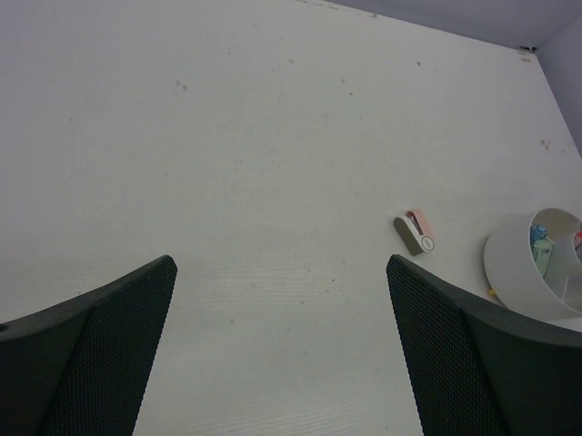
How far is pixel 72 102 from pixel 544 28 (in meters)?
0.973

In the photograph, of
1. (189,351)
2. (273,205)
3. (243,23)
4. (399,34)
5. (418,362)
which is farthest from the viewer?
(399,34)

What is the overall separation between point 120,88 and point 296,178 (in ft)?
0.823

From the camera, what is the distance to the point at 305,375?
391mm

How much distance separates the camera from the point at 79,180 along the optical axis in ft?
1.268

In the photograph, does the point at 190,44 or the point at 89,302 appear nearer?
the point at 89,302

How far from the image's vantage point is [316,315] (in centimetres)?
42.1

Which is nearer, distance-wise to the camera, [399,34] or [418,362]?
[418,362]

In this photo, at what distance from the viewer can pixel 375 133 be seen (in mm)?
560

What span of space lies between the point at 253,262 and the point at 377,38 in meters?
0.494

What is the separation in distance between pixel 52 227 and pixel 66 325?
0.343 m

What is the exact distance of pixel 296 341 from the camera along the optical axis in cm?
40.2

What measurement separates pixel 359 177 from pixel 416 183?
3.99 inches

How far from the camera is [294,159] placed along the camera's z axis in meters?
0.491

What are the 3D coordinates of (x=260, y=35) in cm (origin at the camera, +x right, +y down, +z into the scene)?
(-5.7, -29.1, 55.4)

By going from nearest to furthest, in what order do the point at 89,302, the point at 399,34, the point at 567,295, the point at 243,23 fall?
the point at 89,302
the point at 567,295
the point at 243,23
the point at 399,34

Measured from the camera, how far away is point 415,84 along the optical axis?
0.638 m

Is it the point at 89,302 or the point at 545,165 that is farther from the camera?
the point at 545,165

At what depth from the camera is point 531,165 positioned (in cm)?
66.7

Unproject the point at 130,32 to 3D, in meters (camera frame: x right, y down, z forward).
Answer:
(-0.226, -0.257, 0.478)

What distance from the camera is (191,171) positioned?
0.434 metres

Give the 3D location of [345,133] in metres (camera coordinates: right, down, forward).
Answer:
(0.074, -0.133, 0.539)

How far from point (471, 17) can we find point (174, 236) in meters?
0.776
